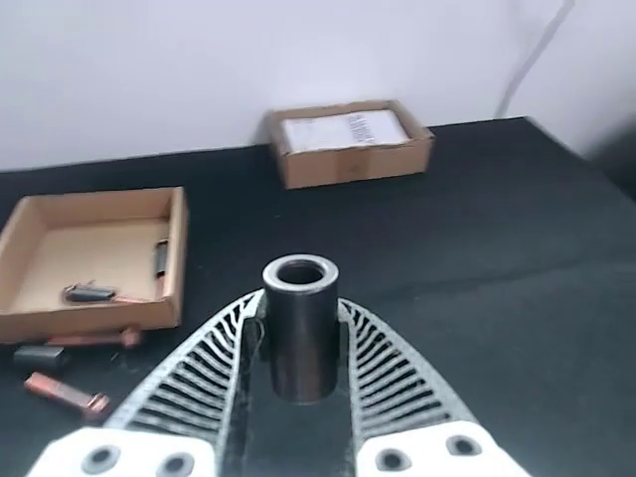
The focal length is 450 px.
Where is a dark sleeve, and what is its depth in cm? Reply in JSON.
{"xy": [299, 342], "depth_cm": 11.9}
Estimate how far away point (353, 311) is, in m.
0.125
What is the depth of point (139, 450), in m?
0.073
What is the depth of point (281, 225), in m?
0.490
